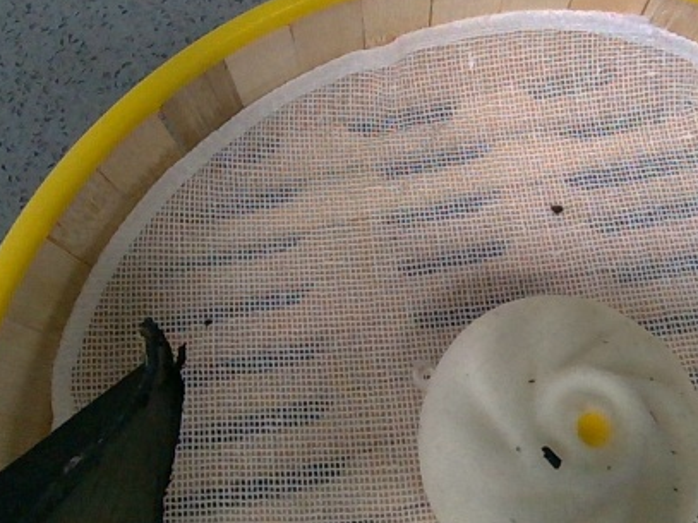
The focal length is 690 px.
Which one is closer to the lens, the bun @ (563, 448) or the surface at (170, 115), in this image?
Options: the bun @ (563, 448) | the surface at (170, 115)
the bun @ (563, 448)

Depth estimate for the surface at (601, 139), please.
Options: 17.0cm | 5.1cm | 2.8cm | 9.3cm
17.0cm

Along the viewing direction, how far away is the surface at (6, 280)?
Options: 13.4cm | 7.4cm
13.4cm

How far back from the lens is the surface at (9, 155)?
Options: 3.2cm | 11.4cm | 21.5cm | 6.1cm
21.5cm

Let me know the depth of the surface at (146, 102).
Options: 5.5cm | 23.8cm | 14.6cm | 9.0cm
14.6cm

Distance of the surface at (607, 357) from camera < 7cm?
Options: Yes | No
No

